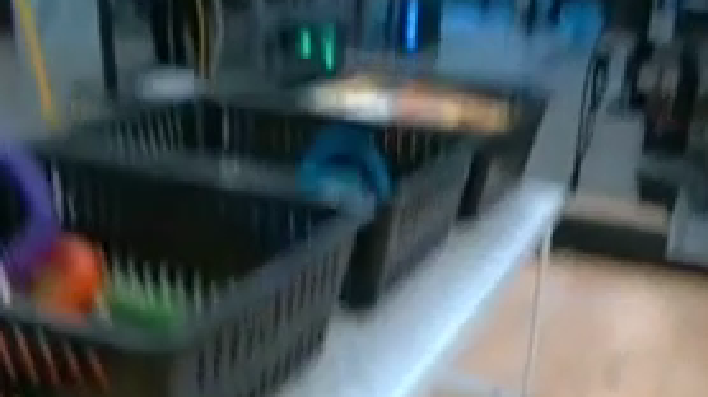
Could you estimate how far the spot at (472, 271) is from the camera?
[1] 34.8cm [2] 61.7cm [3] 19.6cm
1
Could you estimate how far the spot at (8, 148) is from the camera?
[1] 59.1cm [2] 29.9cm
2
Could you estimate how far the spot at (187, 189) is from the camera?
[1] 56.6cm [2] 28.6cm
2
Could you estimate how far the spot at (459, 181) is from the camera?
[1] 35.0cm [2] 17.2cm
1
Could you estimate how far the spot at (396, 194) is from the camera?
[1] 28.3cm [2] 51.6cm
1
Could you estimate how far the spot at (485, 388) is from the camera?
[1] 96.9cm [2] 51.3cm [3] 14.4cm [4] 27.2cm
2
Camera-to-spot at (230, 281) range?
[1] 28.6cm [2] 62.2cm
1
